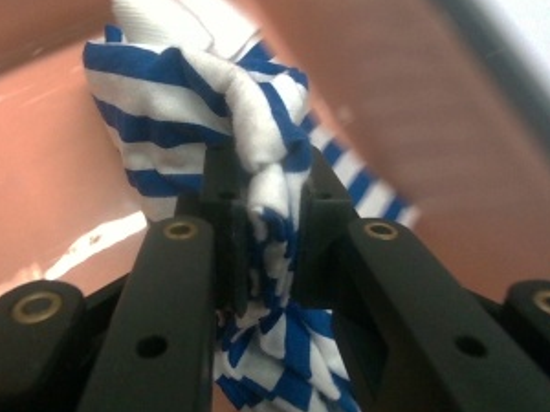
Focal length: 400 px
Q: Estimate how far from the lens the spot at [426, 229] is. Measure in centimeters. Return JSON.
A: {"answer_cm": 19}
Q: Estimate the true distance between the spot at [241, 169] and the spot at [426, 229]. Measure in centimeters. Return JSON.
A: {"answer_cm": 13}
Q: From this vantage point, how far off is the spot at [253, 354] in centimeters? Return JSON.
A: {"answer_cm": 11}
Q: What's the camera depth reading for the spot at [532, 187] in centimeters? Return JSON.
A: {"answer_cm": 14}
